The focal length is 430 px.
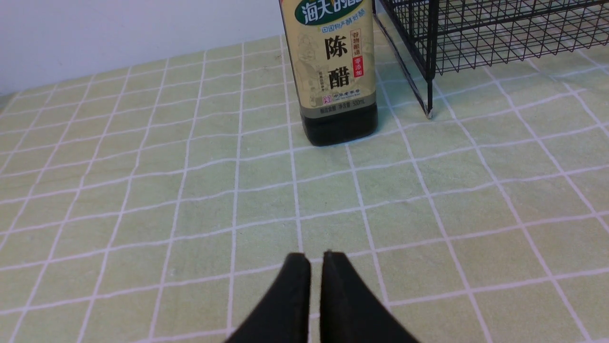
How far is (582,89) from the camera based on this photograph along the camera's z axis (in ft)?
1.269

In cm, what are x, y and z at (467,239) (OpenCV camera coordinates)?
(11.0, 4.3, 29.5)

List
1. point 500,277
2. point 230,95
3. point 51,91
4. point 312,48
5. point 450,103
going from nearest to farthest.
1. point 500,277
2. point 312,48
3. point 450,103
4. point 230,95
5. point 51,91

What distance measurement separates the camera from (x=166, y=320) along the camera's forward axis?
0.286 meters

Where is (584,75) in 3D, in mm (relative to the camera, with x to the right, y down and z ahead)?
(257, -94, 399)

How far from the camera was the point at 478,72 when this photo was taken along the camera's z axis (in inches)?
17.06

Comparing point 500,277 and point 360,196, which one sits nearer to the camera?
point 500,277

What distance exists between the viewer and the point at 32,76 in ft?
1.844

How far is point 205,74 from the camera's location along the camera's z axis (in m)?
0.531

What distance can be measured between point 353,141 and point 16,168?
34.4 centimetres

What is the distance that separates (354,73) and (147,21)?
0.313m

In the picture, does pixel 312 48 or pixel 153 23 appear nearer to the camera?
pixel 312 48

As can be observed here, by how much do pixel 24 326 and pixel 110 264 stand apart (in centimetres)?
6.6

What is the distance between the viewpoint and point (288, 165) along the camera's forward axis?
38.2cm

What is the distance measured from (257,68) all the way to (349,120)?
191 millimetres

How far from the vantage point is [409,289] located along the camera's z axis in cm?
27.3

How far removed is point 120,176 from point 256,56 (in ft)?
0.757

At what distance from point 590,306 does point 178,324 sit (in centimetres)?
25.1

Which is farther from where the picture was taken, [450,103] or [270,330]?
[450,103]

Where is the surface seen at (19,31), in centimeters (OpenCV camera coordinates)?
(-34.7, -17.6, 52.0)

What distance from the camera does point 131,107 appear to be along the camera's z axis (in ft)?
1.631

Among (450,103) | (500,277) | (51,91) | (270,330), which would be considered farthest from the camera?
(51,91)

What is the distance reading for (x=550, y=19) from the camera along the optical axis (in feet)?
1.592
